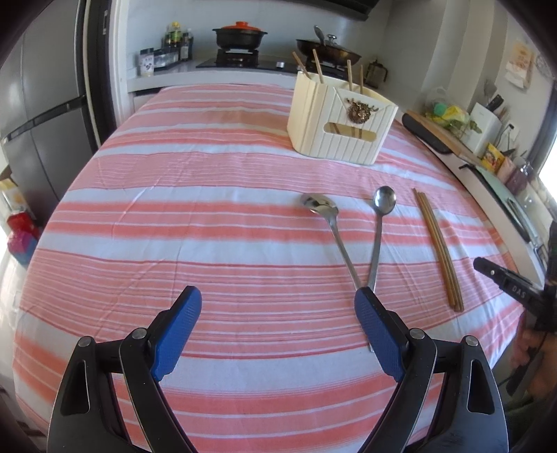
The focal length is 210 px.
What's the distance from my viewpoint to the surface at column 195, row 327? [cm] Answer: 14.4cm
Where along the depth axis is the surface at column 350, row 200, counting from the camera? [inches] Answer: 10.9in
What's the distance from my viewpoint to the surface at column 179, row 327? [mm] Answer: 82mm
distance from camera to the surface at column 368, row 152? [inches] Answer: 13.1in
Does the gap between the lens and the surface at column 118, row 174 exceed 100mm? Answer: Yes
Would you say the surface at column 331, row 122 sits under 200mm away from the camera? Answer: No
